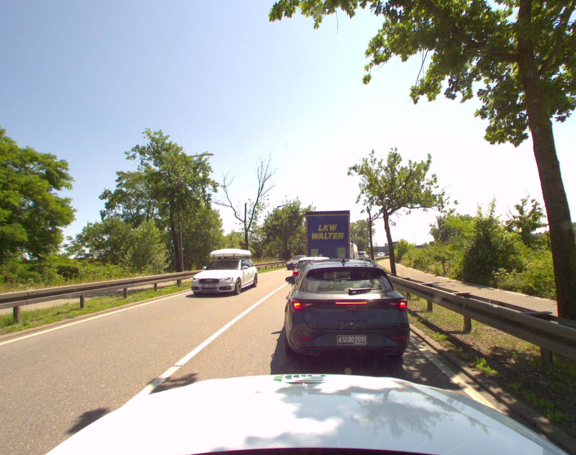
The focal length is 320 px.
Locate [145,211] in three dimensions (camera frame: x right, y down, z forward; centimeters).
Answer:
(-1866, -204, 4326)

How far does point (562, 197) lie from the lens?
4.23 meters

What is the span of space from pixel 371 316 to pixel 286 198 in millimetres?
37412

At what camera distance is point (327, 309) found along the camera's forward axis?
3.96 meters

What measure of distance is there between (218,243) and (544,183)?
27.7 metres

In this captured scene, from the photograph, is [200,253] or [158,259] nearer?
[158,259]

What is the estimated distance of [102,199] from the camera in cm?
4048

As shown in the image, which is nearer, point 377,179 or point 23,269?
point 377,179

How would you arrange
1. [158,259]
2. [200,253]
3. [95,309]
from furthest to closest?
[200,253] → [158,259] → [95,309]

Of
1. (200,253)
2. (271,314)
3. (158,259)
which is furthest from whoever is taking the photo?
(200,253)

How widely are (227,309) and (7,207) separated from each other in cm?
1946

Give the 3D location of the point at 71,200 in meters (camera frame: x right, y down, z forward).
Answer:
(-15.52, -1.85, 23.77)

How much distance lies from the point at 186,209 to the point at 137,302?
25.3ft

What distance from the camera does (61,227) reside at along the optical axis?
2201cm

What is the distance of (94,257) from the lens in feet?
104

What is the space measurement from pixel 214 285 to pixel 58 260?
51.5 feet

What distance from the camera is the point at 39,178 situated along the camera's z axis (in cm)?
2289

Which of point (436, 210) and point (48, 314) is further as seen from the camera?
point (436, 210)

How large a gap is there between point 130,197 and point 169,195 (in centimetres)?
2908

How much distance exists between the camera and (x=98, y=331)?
6.51 meters

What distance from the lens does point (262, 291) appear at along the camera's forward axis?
1326 centimetres

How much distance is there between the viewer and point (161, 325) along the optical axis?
695 centimetres

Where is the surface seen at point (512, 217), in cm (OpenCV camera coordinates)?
(1304, -55, 1853)
